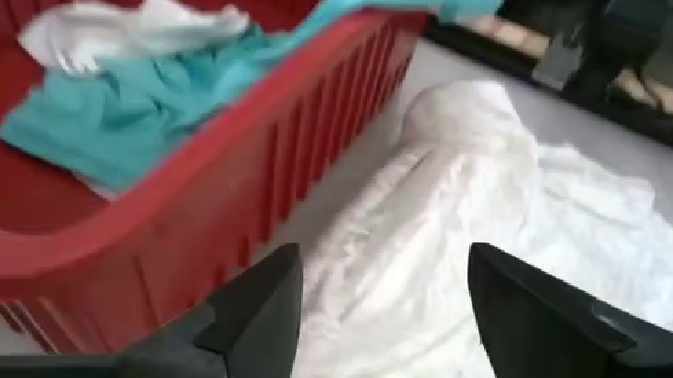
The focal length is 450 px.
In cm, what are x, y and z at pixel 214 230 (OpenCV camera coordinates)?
(-7.6, 2.6, 28.0)

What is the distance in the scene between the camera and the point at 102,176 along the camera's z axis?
41.8 cm

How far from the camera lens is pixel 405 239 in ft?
1.36

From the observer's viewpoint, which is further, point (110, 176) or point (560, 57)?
point (560, 57)

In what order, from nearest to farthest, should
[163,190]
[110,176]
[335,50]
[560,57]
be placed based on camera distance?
[163,190] → [335,50] → [110,176] → [560,57]

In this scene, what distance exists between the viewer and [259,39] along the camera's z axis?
0.58 m

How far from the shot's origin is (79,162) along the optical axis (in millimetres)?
423

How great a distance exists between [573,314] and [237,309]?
0.05 m

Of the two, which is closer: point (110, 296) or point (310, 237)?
point (110, 296)

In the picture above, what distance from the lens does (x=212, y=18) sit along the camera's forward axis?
56.2cm

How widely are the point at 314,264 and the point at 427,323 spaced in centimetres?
11.9

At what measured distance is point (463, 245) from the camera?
421mm

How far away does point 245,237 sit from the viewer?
0.35 meters

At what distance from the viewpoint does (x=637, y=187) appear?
1.742 ft

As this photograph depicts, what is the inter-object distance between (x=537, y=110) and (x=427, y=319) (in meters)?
0.42

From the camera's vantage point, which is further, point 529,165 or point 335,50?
point 529,165

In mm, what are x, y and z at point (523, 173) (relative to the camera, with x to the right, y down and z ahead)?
(207, -17, 487)

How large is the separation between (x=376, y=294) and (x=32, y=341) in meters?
0.27

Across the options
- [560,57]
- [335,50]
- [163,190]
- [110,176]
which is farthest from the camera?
[560,57]

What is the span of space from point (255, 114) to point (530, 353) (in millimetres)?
201

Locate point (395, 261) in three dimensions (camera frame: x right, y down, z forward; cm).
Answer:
(5.2, 6.4, 39.0)

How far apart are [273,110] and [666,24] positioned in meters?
0.56

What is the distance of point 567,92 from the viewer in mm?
674
